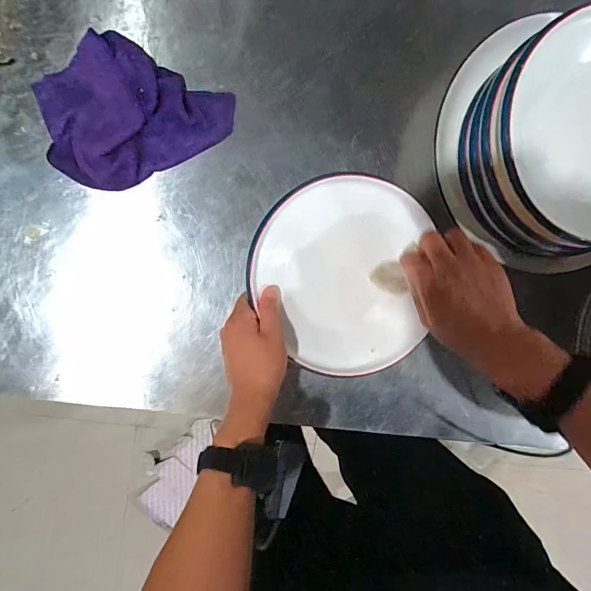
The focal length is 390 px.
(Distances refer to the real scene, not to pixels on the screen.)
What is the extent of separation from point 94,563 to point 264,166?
144.9cm

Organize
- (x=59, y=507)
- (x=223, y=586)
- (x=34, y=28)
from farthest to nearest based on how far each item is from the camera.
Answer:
(x=59, y=507) → (x=34, y=28) → (x=223, y=586)

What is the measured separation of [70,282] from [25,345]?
9.0 centimetres

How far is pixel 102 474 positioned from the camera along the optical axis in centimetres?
128.9

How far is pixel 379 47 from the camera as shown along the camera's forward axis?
0.469 meters

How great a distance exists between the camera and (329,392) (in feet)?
1.689

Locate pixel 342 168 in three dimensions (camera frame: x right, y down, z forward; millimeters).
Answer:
(58, -157, 483)

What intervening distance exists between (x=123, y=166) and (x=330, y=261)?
26.4 cm

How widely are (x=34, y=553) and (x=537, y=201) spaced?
151.5 cm

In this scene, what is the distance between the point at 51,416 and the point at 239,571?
1084 millimetres

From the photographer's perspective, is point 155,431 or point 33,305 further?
point 155,431

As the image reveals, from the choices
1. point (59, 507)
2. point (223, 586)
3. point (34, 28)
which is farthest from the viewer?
point (59, 507)

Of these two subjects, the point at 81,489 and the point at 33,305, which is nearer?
the point at 33,305

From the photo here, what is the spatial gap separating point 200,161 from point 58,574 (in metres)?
1.400

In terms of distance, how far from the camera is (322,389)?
51.3 cm

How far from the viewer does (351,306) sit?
48.8 centimetres

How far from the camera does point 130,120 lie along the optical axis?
1.433 feet

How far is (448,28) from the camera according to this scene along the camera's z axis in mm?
487

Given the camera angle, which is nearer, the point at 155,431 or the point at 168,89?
the point at 168,89

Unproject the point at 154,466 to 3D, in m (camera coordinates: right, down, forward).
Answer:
(-0.465, 0.565, 1.292)

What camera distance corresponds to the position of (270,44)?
17.90 inches

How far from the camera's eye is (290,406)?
0.502 metres

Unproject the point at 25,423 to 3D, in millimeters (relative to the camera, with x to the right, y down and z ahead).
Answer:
(-748, 355, 1085)
